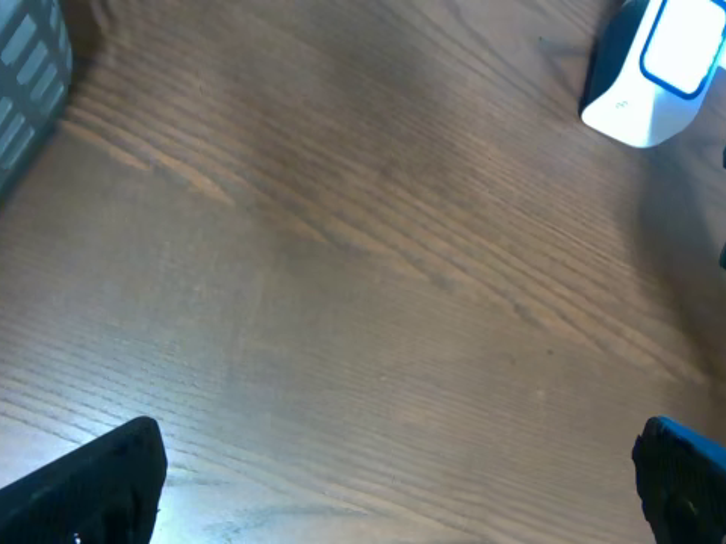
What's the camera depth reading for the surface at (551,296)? 42.9 centimetres
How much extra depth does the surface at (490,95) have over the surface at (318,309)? 5.7 centimetres
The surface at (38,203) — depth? 33.2 centimetres
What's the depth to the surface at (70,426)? 32.5 centimetres
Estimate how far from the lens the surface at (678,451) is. 7.9 centimetres
